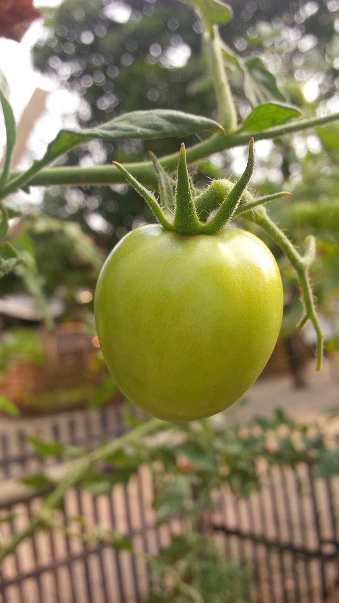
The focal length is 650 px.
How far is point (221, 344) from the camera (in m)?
0.182
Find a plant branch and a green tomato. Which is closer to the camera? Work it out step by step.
Plant branch: at (299, 269), depth ≈ 20.7 cm
Green tomato: at (187, 318), depth ≈ 17.9 cm
Comparison: 17.9 < 20.7
Closer: green tomato
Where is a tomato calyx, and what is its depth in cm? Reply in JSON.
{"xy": [195, 203], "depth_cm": 19.7}
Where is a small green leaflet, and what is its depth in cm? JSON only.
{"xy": [132, 129], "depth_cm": 19.7}
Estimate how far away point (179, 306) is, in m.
0.178
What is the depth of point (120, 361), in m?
0.187
